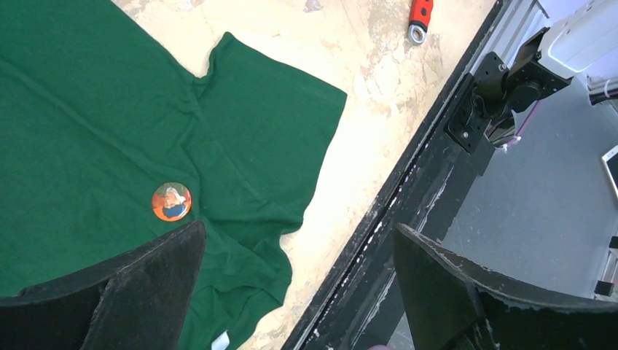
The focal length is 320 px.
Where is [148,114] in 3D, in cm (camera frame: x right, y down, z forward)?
(-18.7, -7.0, 35.5)

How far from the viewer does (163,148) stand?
0.36 meters

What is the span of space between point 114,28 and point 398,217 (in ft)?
1.44

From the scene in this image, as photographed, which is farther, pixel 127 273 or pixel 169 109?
pixel 169 109

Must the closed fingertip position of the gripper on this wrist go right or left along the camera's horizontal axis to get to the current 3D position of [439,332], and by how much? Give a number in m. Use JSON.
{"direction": "right", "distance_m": 0.045}

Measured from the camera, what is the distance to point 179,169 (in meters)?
0.36

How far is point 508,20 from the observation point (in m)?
0.61

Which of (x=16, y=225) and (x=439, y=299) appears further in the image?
(x=16, y=225)

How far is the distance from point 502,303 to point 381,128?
434 millimetres

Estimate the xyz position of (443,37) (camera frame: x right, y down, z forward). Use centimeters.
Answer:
(22.8, -24.3, 54.7)

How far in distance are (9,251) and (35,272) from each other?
0.03 m

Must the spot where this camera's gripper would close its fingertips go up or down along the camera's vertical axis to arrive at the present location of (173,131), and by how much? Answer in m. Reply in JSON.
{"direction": "up", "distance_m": 0.076}

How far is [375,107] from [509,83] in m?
0.20

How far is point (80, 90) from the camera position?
0.33 m

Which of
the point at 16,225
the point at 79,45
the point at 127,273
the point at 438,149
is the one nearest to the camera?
the point at 127,273

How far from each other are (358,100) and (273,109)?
0.14 m

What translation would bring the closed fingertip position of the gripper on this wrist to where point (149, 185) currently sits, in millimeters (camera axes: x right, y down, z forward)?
(-175, -14, 199)

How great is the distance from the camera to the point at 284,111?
418 mm

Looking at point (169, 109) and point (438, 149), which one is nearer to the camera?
point (169, 109)

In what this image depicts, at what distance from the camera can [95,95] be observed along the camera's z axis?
0.34m

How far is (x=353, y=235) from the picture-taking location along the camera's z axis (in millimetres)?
449

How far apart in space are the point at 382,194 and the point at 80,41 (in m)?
0.42

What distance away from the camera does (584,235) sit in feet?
2.12

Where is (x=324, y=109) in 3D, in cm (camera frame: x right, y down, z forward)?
(1.6, -9.3, 44.1)

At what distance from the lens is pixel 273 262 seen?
375 millimetres

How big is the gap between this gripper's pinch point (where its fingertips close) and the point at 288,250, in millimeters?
272

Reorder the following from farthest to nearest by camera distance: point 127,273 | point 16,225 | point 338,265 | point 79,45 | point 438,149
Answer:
point 438,149 > point 338,265 > point 79,45 > point 16,225 > point 127,273
